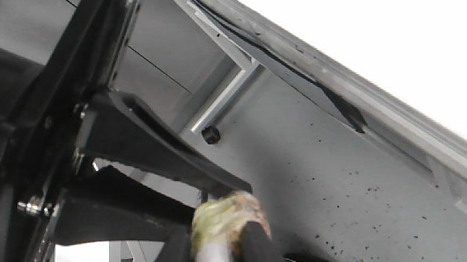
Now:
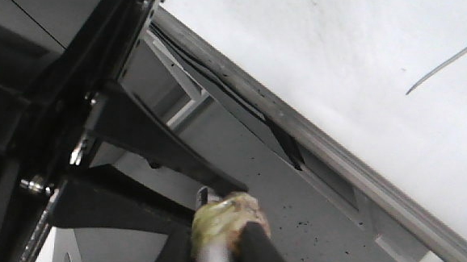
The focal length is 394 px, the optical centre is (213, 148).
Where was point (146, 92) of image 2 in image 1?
[195, 67]
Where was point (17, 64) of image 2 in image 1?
moved
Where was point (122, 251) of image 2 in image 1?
hidden
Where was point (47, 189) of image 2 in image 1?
moved
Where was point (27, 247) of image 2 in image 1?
moved
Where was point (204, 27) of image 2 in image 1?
out of view
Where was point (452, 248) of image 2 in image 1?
out of view
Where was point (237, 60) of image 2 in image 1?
[269, 14]
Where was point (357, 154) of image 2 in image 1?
[420, 108]
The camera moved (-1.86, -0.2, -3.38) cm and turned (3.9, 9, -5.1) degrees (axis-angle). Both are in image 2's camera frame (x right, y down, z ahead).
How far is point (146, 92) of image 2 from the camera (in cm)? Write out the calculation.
Match in image 1: (195, 67)
Lens distortion: small
With the camera's turn undone = (195, 67) rotated by (-3.9, -9, 5.1) degrees = (139, 89)
Shift in x = 139 − 146 = -7 px, too small to triangulate
Depth ≈ 130.6 cm
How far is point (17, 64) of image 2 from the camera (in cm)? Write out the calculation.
Match in image 1: it moved, so can't triangulate
Depth ≈ 14.9 cm
